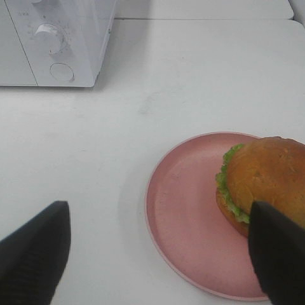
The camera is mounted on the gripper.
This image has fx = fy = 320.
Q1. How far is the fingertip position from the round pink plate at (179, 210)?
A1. About 0.275 metres.

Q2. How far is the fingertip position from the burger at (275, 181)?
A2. About 0.215 metres.

